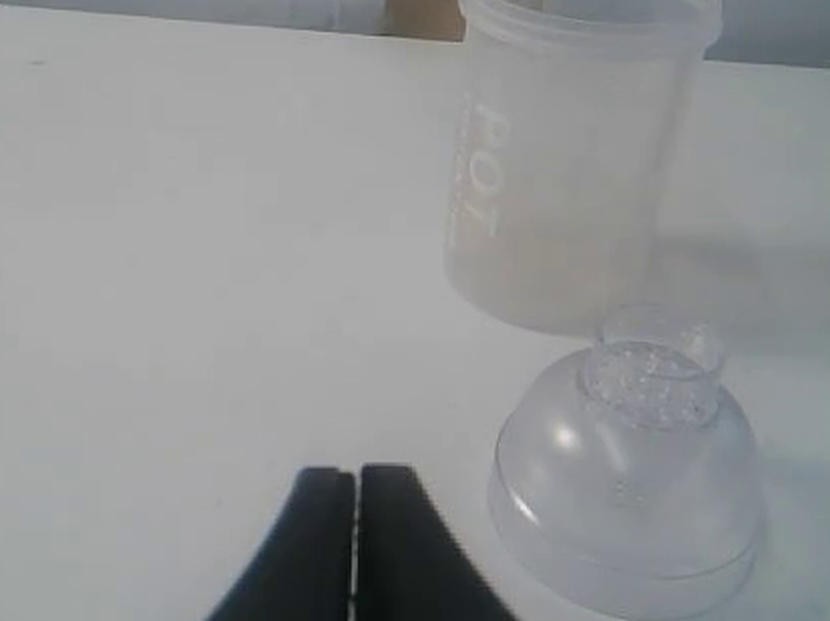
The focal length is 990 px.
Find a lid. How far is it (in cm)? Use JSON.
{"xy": [628, 485], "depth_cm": 29.9}
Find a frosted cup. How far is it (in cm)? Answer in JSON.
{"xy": [581, 141], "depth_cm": 37.4}
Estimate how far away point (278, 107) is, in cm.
60.3
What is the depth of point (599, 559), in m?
0.305
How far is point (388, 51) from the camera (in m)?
0.690
